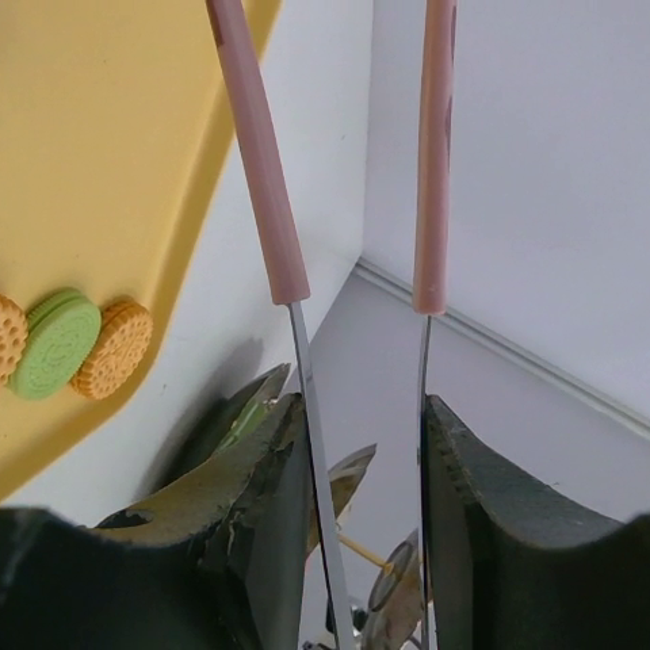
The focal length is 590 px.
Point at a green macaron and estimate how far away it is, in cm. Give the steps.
Position in the image: (62, 318)
Edges: (18, 393), (83, 295)
Size in pixels = sqrt((83 - 18)**2 + (393 - 295)**2) = 118 px
Actual size ~ 4.3 cm
Depth = focal length * actual size / size in pixels = 590 * 4.3 / 118 = 21.5 cm
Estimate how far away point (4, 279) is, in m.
0.191
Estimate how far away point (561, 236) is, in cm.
58.1
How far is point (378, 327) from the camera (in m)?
0.994
